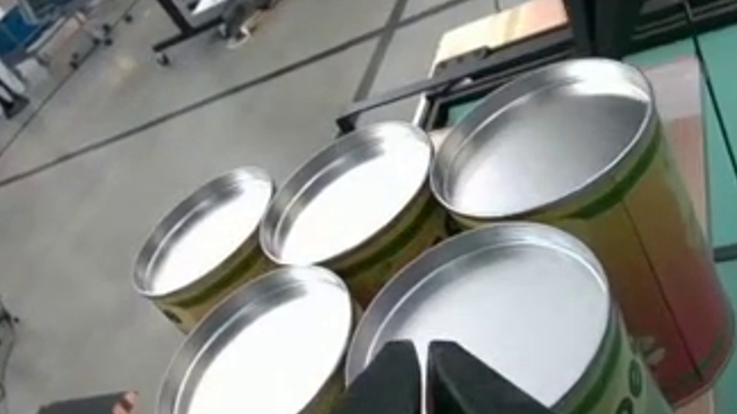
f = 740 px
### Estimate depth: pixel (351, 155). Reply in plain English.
0.9ft, roughly.

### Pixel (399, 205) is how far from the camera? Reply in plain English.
Roughly 0.7ft.

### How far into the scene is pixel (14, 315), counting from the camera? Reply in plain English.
It's 10.1ft away.

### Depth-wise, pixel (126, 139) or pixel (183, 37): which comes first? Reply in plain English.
Pixel (126, 139) is nearer.

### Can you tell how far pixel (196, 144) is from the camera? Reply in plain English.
Estimated at 11.1ft.

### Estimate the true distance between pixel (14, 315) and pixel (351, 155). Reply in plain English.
I get 10.6ft.

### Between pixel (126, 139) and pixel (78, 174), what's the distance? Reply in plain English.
Close to 1.0ft.

